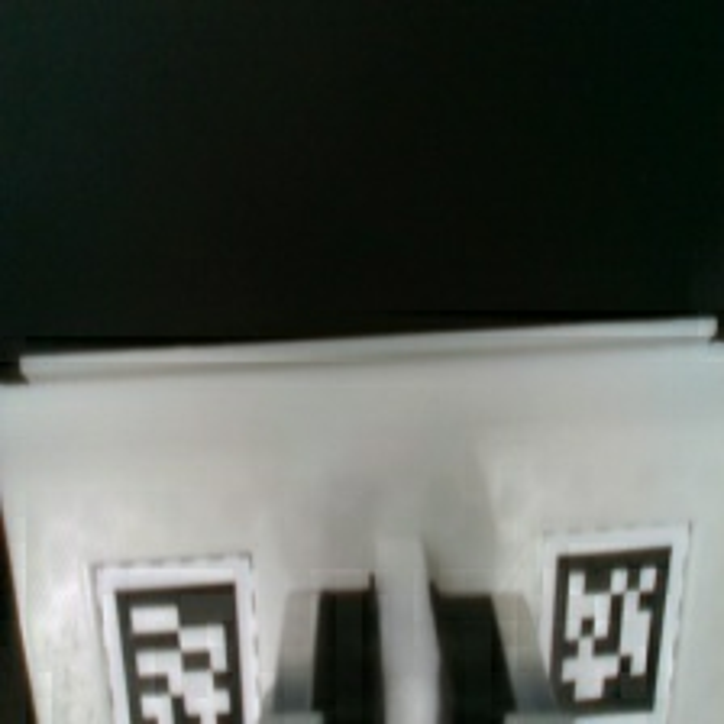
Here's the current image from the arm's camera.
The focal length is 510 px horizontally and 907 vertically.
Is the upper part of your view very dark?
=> Yes, it's nearly black.
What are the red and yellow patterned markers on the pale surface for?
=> The patterned markers are black and white, not red and yellow, and they look like the kind of tags a camera can detect.
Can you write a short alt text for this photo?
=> A blurry wrist-camera view of gripper fingers over a pale surface with printed tags, against a dark background.
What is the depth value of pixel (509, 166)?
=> about 9.0 centimeters
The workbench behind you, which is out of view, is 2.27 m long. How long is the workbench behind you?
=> The workbench behind you is 2.27 m long.
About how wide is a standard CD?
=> About 12 cm across.
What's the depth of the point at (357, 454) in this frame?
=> about 10.6 centimeters
